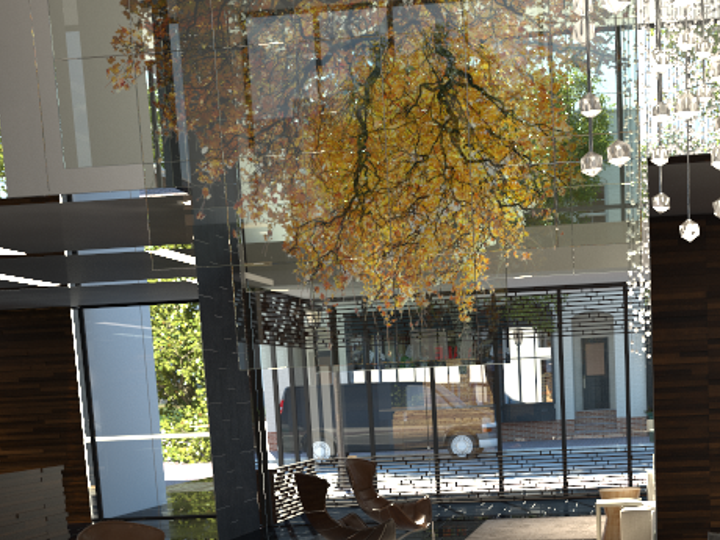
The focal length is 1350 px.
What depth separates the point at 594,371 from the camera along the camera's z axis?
8320 mm

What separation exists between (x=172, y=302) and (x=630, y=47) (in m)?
11.7

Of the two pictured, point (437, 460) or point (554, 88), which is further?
point (437, 460)

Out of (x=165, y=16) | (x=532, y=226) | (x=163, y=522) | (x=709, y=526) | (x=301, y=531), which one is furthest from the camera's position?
(x=163, y=522)

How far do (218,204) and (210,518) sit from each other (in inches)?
414

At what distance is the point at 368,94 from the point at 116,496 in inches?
466

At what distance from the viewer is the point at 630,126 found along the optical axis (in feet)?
24.5

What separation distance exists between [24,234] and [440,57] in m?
4.46

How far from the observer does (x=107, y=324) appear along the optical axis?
18615 mm

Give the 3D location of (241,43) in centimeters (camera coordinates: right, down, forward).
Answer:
(-61, -116, 793)

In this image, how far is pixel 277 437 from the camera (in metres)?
8.68

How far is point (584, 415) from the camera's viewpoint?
27.2ft

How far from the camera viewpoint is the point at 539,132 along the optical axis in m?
7.57

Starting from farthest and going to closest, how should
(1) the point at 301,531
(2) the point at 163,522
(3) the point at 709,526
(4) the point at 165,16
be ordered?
(2) the point at 163,522, (3) the point at 709,526, (1) the point at 301,531, (4) the point at 165,16

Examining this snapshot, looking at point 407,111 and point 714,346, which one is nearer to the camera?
point 407,111

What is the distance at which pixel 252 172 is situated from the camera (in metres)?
7.87

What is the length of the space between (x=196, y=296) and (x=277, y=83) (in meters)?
10.0

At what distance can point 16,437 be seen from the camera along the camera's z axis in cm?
1840

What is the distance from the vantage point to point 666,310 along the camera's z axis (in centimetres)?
1112

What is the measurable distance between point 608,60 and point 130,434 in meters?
12.2

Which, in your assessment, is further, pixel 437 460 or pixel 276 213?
pixel 437 460

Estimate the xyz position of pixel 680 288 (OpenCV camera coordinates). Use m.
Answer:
(2.58, 0.13, 11.12)

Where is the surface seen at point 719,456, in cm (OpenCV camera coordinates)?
(294, 146, 1092)
